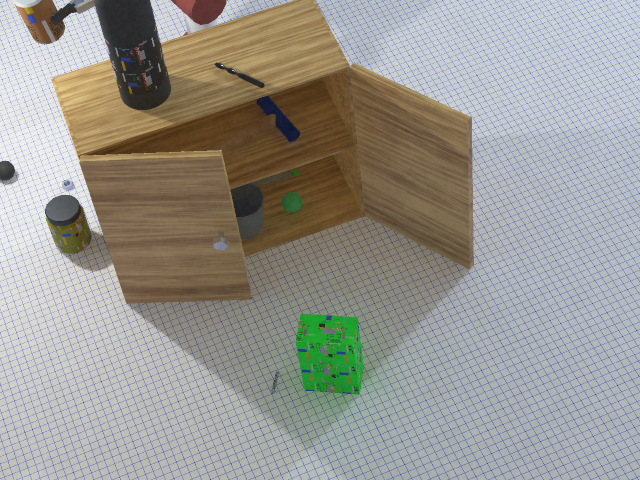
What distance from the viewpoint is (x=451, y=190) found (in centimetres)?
270.1

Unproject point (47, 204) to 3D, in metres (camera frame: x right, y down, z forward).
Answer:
(-0.517, -0.067, 2.911)

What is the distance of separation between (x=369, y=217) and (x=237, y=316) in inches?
12.86

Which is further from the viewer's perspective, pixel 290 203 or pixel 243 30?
pixel 290 203

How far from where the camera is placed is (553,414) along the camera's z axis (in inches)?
104.73

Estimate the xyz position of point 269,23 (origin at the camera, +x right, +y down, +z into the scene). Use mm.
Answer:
(-89, -382, 2702)

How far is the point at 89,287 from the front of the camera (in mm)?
2913

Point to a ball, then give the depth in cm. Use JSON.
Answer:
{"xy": [6, 170], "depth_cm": 306.3}

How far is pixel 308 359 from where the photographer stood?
8.680 ft

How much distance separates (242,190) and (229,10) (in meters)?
0.567

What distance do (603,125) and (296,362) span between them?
2.624 feet

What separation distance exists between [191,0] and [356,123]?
53.6 centimetres

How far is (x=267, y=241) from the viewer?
2.935 m

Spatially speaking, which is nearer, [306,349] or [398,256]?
[306,349]

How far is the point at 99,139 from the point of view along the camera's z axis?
2.573m

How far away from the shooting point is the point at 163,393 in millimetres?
2756

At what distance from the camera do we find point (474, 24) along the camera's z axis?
3238mm

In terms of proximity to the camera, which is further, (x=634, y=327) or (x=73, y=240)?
(x=73, y=240)
